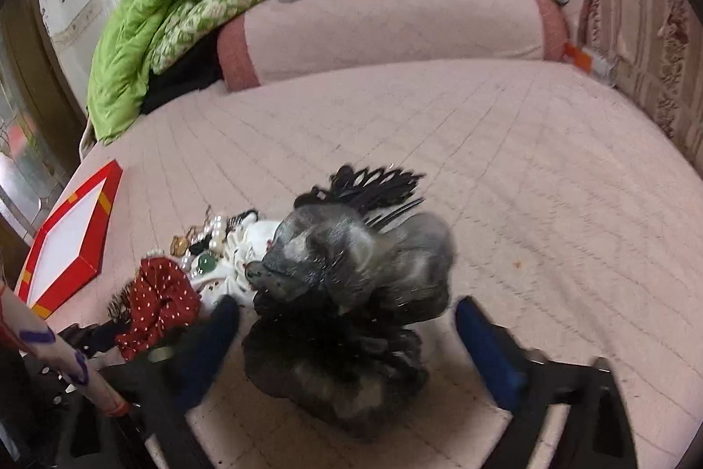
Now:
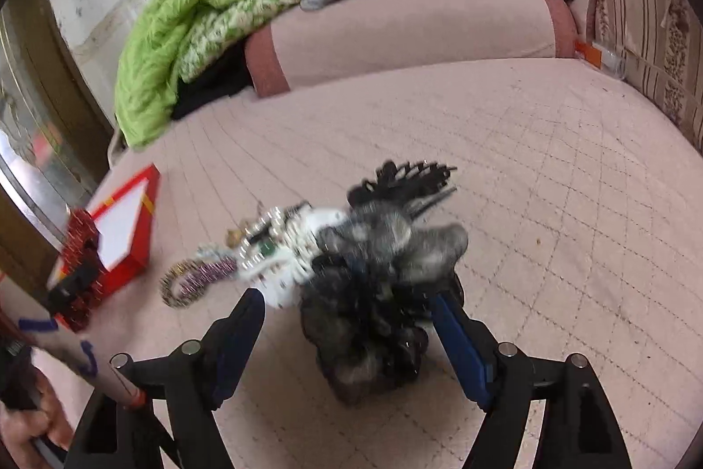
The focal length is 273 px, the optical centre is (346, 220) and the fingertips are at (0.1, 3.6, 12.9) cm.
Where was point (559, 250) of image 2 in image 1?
[541, 274]
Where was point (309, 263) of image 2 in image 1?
[246, 283]
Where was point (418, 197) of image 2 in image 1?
[379, 208]
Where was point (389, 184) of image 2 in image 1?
[343, 193]
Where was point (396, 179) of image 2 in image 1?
[352, 186]
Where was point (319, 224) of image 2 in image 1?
[260, 238]
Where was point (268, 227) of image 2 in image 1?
[208, 238]
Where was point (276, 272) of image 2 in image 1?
[213, 291]
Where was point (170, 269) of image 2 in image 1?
[118, 275]
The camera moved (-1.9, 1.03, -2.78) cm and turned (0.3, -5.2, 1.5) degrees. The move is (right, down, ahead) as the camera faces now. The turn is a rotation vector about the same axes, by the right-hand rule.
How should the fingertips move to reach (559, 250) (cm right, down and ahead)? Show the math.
Match in image 1: (541, 274)
Lens distortion: too large to triangulate
Estimated depth ≈ 16.0 cm
Right of the camera ≈ 16.3 cm
Down from the camera ≈ 2.3 cm
From the fingertips = (right, down, depth) − fingertips = (16.3, 2.3, 16.0) − (0.1, 3.6, 12.9) = (16.2, -1.3, 3.1) cm
Between the fingers? no
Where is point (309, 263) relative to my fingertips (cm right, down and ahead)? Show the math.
Match in image 1: (246, 283)
Lens distortion: too large to triangulate
Estimated depth ≈ 18.2 cm
Right of the camera = (x − centre x) × depth ÷ focal length = (309 − 346) × 18.2 ÷ 273 = -2.5 cm
Down from the camera = (y − centre y) × depth ÷ focal length = (263 − 220) × 18.2 ÷ 273 = 2.9 cm
From the fingertips = (right, down, depth) − fingertips = (-2.5, 2.9, 18.2) − (0.1, 3.6, 12.9) = (-2.6, -0.7, 5.3) cm
Between the fingers? no
